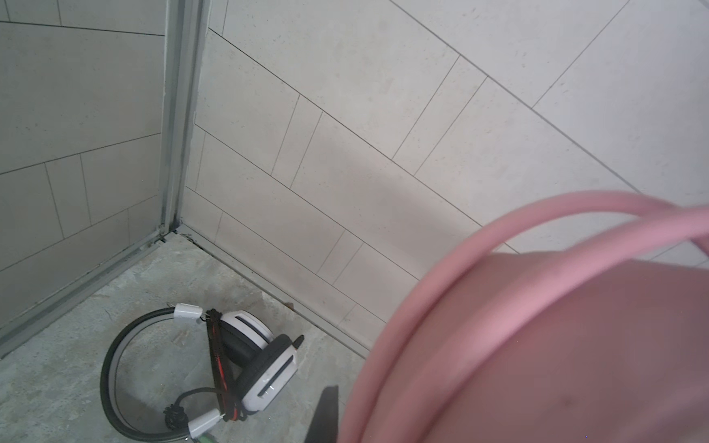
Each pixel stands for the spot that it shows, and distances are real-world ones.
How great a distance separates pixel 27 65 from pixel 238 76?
0.679 feet

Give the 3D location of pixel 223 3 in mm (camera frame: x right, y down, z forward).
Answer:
(-167, -256, 356)

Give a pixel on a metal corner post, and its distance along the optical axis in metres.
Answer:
(178, 111), 0.409 metres

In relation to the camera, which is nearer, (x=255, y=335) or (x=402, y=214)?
(x=255, y=335)

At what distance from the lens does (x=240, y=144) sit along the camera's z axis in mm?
440

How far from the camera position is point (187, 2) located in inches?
13.43

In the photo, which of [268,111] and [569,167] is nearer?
[569,167]

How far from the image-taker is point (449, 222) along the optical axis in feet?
1.341

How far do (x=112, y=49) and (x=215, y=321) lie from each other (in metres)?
0.325

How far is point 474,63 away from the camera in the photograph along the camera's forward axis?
0.318m

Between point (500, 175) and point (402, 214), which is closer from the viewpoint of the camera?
point (500, 175)

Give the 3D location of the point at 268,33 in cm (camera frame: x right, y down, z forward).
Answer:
(-11.1, -22.2, 35.8)

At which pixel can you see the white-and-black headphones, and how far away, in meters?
[253,364], 0.333 meters

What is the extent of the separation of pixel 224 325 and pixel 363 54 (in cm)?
36.9

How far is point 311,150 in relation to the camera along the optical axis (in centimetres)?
41.5

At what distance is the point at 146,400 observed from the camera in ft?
1.052

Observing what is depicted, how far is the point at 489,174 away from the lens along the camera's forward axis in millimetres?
364

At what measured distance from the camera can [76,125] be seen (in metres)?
0.308

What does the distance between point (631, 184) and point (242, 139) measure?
0.510 meters
